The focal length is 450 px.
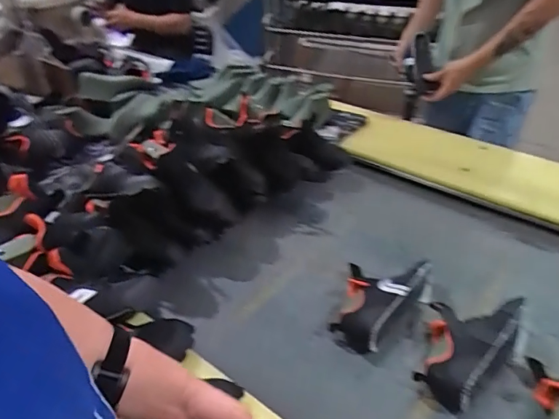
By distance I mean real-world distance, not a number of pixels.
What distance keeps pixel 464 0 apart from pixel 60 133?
3.670 ft

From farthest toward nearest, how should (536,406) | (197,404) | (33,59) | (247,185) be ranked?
(33,59) > (247,185) > (536,406) > (197,404)

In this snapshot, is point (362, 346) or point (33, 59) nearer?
point (362, 346)

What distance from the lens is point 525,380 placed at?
0.742 m

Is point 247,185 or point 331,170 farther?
point 331,170

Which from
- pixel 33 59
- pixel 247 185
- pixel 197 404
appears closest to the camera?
pixel 197 404

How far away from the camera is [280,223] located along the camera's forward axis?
1100 mm

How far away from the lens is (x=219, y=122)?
3.594 feet

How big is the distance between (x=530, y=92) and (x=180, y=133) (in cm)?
97.8

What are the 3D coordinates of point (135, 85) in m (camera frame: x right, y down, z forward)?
(-0.483, -0.417, 1.522)

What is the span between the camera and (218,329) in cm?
85.9

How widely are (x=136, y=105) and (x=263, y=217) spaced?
640mm

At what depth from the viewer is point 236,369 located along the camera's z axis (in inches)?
31.04

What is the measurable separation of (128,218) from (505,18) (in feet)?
3.346

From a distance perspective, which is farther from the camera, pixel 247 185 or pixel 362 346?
pixel 247 185

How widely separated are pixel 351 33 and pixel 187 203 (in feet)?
5.700

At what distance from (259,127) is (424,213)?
1.526 ft

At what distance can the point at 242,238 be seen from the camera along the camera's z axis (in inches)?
40.70

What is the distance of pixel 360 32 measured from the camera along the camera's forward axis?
91.00 inches

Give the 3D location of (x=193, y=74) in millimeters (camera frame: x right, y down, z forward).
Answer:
(-334, -528, 1772)

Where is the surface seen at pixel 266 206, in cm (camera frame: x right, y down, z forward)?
(-3.1, -0.6, 109.4)

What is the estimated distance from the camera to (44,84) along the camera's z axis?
1.540 metres

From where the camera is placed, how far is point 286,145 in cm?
116.3
